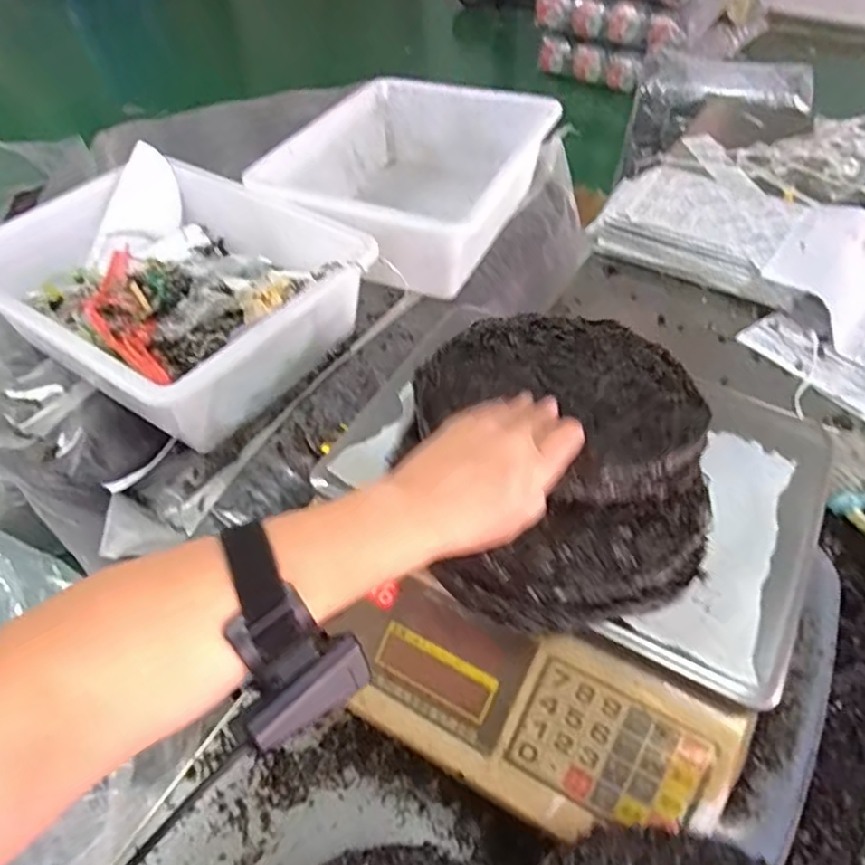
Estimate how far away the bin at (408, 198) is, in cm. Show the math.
Opposite edges: (510, 91), (377, 283)
Actual size ≈ 30.1 cm
Size in the image = √((510 − 377)² + (283 − 91)²) = 234 px
Focal length ≈ 650 px
Distance from the camera = focal length × actual size ÷ size in the image = 650 × 30.1 ÷ 234 = 83.6 cm
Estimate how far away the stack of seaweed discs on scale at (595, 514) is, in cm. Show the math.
Opposite edges: (551, 315), (551, 634)
Actual size ≈ 21.3 cm
Size in the image = 634 − 315 = 319 px
Distance from the camera = focal length × actual size ÷ size in the image = 650 × 21.3 ÷ 319 = 43.4 cm
